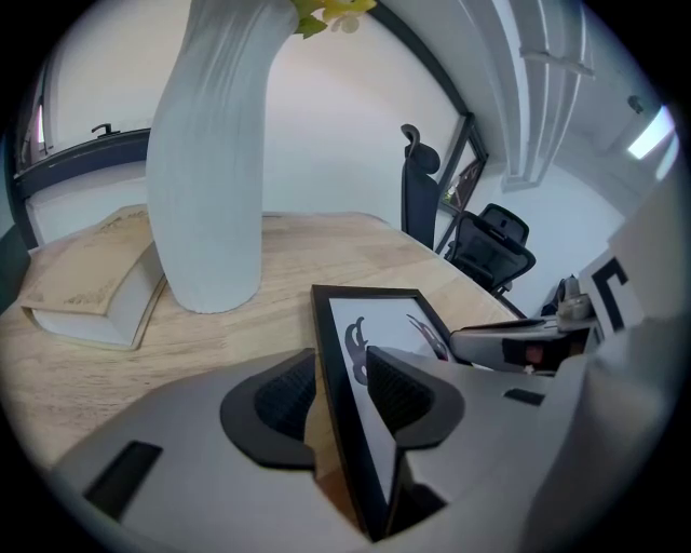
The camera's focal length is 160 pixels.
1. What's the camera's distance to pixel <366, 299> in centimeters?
18.1
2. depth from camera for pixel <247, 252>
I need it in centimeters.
12.0
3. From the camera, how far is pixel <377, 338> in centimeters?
14.1
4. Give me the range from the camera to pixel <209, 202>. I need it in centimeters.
7.8
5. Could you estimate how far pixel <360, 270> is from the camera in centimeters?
24.3
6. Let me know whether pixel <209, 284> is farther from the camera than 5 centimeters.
Yes.
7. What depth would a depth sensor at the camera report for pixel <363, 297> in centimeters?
18.2
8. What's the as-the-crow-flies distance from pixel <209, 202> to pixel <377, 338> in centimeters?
16.5
